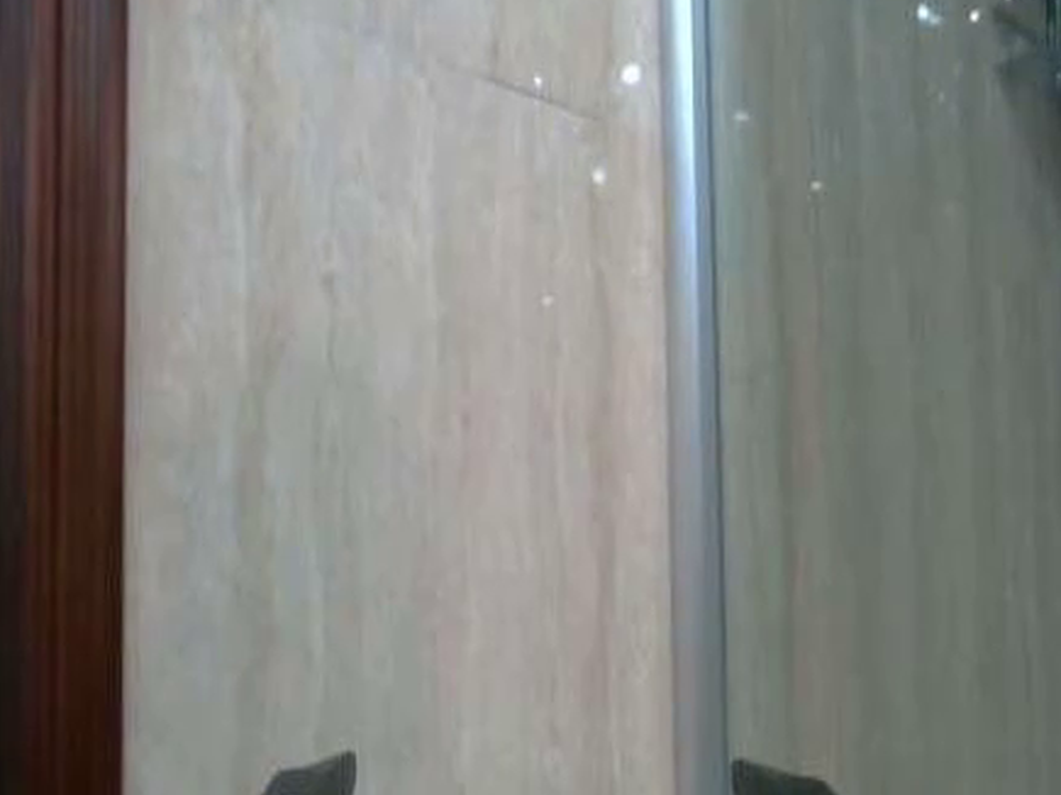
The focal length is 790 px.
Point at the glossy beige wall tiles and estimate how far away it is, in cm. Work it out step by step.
Pixel: (423, 291)
Edge pixels: (125, 507), (667, 507)
Apparent span = 667 - 125 = 542 px
Real span: about 49.5 cm
Depth = focal length * real span / apparent span = 790 * 49.5 / 542 = 72.1 cm
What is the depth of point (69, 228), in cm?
53.8
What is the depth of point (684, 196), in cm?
81.7
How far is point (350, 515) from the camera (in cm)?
64.4
